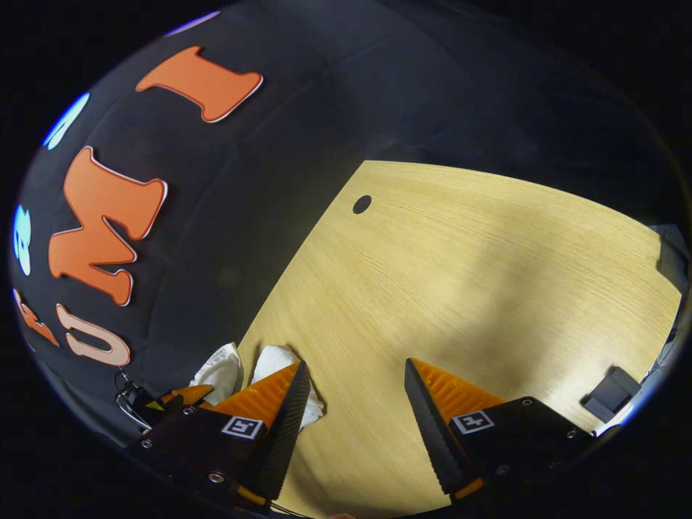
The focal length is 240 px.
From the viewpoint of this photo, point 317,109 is 44.2 cm away.
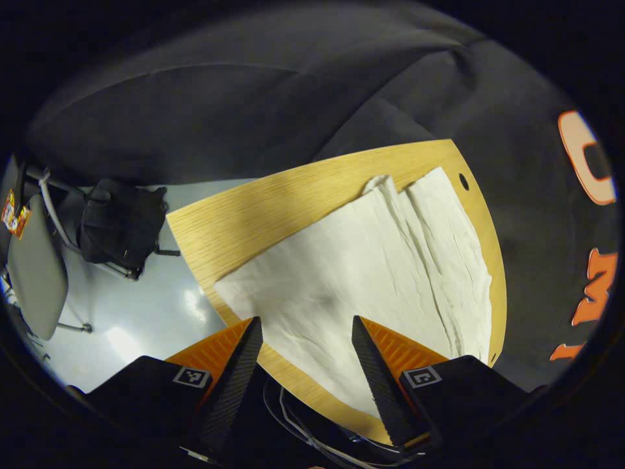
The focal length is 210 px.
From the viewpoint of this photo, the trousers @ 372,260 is 23.6 cm away.
